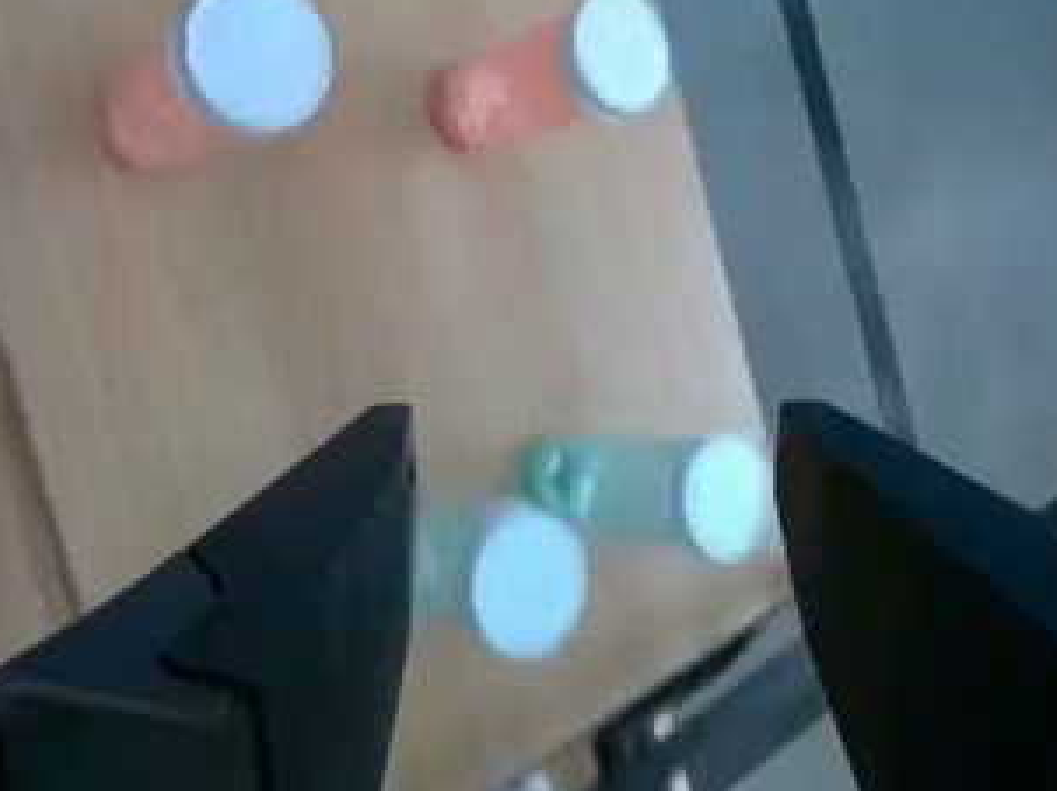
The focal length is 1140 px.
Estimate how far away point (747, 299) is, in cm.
174.7
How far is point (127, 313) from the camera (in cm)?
23.5
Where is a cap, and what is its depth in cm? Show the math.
Position in the image: (257, 40)
Edges: (176, 56), (330, 56)
Apparent span = 330 - 176 = 154 px
Actual span ≈ 2.6 cm
Depth = focal length · actual span / apparent span = 1140 · 2.6 / 154 = 19.2 cm
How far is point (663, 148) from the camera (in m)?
0.333
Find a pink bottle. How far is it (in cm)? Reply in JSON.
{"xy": [582, 64], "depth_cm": 23.4}
